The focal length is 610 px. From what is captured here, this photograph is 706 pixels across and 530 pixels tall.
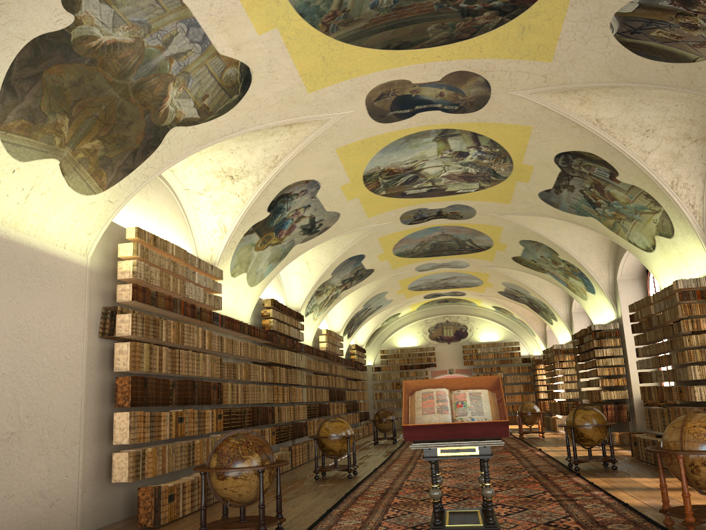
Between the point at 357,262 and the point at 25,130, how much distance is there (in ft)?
51.6

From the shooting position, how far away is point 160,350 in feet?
35.0

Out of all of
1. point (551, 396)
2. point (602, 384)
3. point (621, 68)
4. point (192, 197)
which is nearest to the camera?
point (621, 68)

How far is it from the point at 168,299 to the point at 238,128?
11.0 feet

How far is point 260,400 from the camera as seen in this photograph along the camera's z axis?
52.2ft

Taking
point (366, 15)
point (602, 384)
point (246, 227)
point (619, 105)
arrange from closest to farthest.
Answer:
point (366, 15), point (619, 105), point (246, 227), point (602, 384)

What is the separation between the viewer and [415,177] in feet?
53.1

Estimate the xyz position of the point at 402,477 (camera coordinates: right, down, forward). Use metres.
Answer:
(1.12, 4.47, 13.64)

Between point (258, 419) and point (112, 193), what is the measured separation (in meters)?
7.93

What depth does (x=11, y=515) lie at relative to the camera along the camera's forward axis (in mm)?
7593

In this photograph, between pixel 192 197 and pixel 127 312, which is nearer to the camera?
pixel 127 312

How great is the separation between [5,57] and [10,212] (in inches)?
79.6

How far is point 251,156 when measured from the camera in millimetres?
12758

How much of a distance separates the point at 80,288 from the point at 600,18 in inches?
346

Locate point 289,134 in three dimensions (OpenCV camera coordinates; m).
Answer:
(-1.27, -2.87, 12.35)

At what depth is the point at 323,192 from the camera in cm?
1540

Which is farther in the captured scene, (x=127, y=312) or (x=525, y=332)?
(x=525, y=332)

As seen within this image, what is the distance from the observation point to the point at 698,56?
880cm

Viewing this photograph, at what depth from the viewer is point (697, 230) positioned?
1269cm

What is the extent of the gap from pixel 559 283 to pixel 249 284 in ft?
43.1

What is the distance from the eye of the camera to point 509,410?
118 ft

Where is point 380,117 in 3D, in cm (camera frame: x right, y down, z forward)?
(57, -328, 1258)

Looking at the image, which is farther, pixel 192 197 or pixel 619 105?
pixel 192 197
